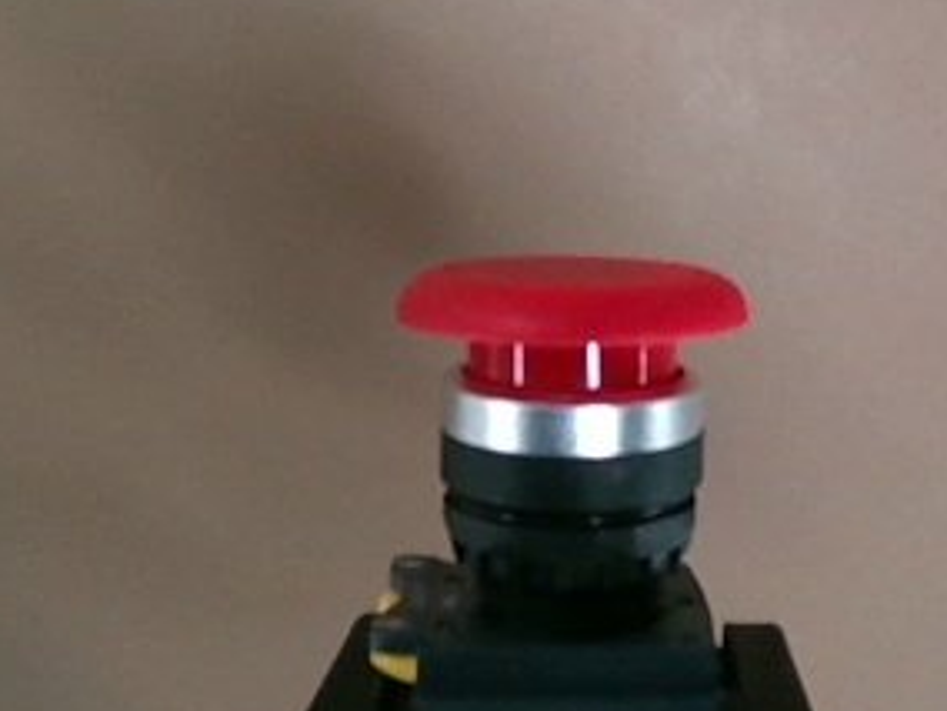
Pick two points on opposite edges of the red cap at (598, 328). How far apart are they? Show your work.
Actual span ≈ 3.6 cm
Edge pixels: (415, 328), (735, 328)
Span in pixels = 735 - 415 = 320 px
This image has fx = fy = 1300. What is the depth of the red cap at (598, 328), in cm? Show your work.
Depth = focal length × actual span / span in pixels = 1300 × 3.6 / 320 = 14.6 cm
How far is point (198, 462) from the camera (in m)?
0.34
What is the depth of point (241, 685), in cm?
35.7
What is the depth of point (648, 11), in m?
0.34
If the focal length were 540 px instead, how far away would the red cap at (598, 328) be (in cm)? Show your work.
Depth = focal length × actual span / span in pixels = 540 × 3.6 / 320 = 6.1 cm
